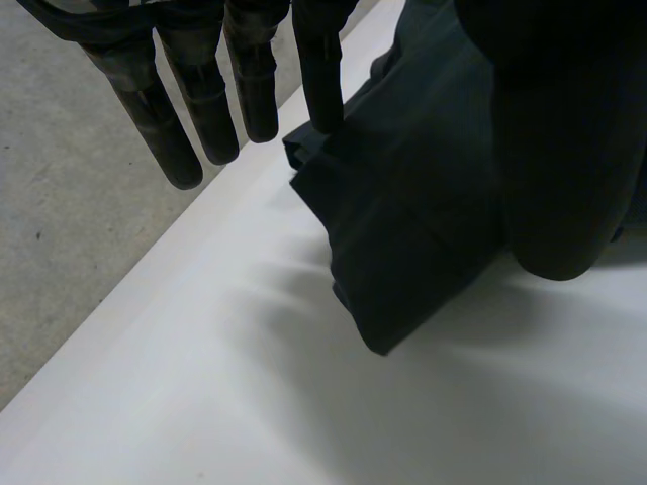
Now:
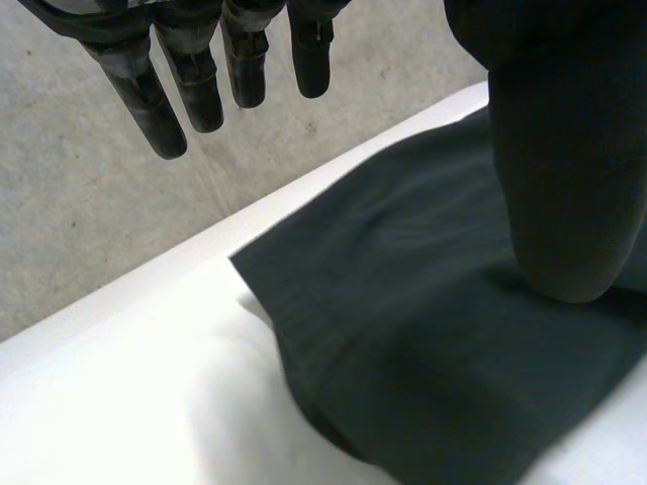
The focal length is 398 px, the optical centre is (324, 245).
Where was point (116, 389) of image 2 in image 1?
[179, 407]
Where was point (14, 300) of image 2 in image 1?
[2, 349]
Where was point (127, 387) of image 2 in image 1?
[193, 400]
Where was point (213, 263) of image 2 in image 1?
[229, 223]
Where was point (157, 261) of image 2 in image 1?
[157, 248]
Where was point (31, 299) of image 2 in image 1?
[23, 341]
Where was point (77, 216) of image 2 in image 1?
[39, 224]
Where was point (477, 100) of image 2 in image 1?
out of view
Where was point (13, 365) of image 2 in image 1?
[33, 424]
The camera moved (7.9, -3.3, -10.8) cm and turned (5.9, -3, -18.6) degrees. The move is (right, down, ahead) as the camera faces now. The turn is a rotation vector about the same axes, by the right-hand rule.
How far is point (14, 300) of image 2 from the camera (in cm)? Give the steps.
Same point in image 1: (2, 349)
Lens distortion: small
Corrected for the turn = (2, 349) rotated by (-5.9, 3, 18.6) degrees = (7, 284)
Parallax in y = 284 − 300 = -16 px
Pixels from centre = 284 − 245 = 39 px
Depth = (focal length × move down − pixels from centre × move ahead) / parallax = (398 × (-3.3) − 39 × (-10.8)) / (-16) = (-1313.4 − (-421.2)) / (-16) = -892.2 / (-16) = 55.8 cm
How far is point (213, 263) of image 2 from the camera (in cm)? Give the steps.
Same point in image 1: (229, 223)
Lens distortion: small
Corrected for the turn = (229, 223) rotated by (-5.9, 3, 18.6) degrees = (256, 238)
Parallax in x = 256 − 213 = 43 px
Pixels from centre = 256 − 324 = -68 px
Depth = (focal length × move right − pixels from centre × move ahead) / parallax = (398 × 7.9 − (-68) × (-10.8)) / 43 = (3144.2 − 734.4) / 43 = 2409.8 / 43 = 56.0 cm
